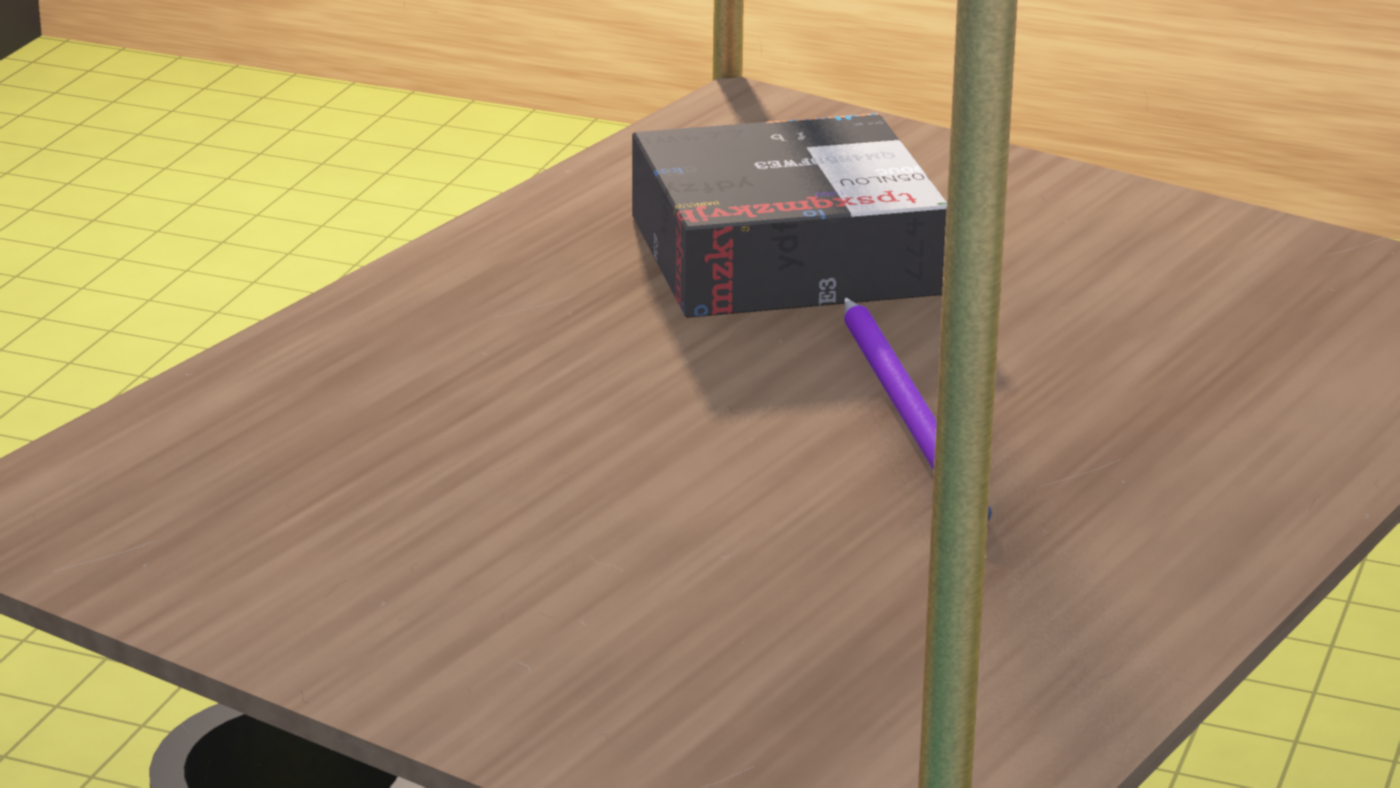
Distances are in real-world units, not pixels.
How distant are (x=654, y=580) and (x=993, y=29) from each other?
259 mm

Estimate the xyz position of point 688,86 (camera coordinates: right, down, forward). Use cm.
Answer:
(-0.6, -17.0, 173.7)

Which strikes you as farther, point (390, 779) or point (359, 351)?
point (390, 779)

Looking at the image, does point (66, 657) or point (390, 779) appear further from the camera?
point (66, 657)

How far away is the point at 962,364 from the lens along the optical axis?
1.818ft

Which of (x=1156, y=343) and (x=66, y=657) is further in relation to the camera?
(x=66, y=657)

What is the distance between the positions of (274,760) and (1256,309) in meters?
0.425

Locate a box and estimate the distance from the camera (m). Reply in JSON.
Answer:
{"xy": [787, 214], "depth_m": 0.882}

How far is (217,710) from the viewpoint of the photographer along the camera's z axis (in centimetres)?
112.4

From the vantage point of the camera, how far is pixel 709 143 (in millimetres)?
928

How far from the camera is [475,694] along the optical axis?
708mm

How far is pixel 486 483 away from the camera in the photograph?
2.617 feet

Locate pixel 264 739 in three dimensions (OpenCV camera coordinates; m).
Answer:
(-0.157, 0.125, 1.131)

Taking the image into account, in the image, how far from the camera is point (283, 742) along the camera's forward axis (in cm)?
113.5

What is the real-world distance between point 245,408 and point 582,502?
0.342 feet

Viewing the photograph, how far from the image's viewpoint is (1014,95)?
5.480 feet

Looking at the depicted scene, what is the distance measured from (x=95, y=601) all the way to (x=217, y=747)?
0.385 metres

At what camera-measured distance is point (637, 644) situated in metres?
0.728
